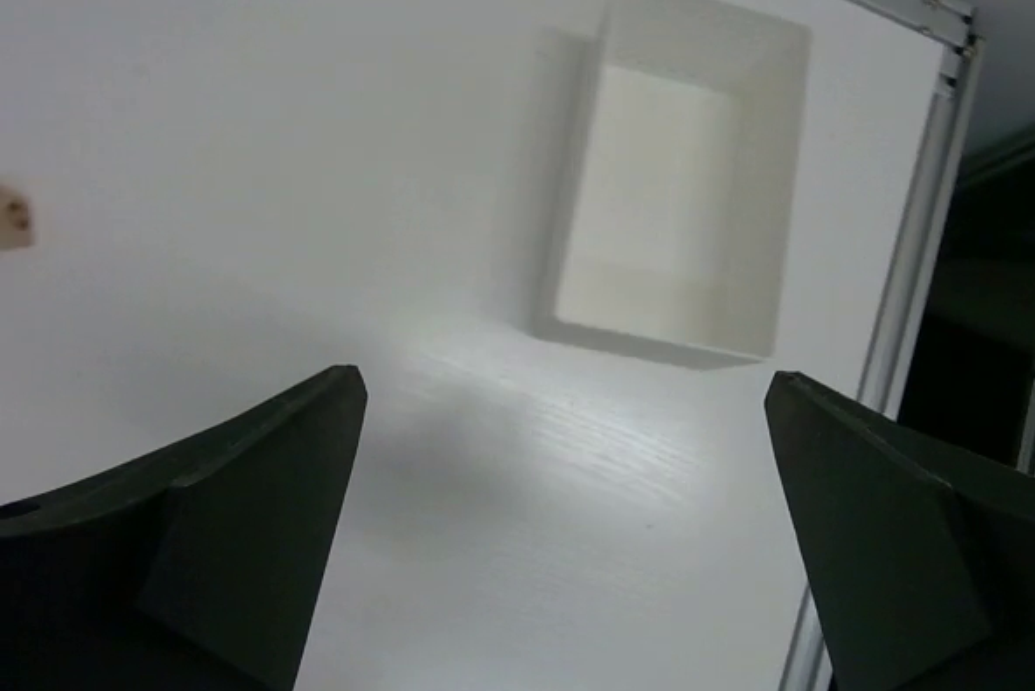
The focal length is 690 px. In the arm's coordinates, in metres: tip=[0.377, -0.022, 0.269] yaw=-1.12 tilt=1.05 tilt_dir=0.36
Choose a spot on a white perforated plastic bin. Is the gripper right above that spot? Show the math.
White perforated plastic bin: at (666, 268)
Where the gripper would land: (493, 415)
Error right in the image ≈ 0.112 m
Error up in the image ≈ 0.094 m
Image right, in the arm's axes = (cos(yaw), sin(yaw)) = (cos(-1.12), sin(-1.12)) = (0.436, -0.900)
Image up, in the arm's axes = (-sin(yaw), cos(yaw)) = (0.900, 0.436)
Move = error right × image right + error up × image up = 0.112 × (0.436, -0.900) + 0.094 × (0.900, 0.436) = (0.133, -0.060) m
New position = tip + move = (0.377, -0.022) + (0.133, -0.060) = (0.510, -0.082) m
Distance to move = √(0.133² + (-0.060)²) = 0.146 m
Lined up (within 0.02 m)? 0.146 ≥ 0.02, so no
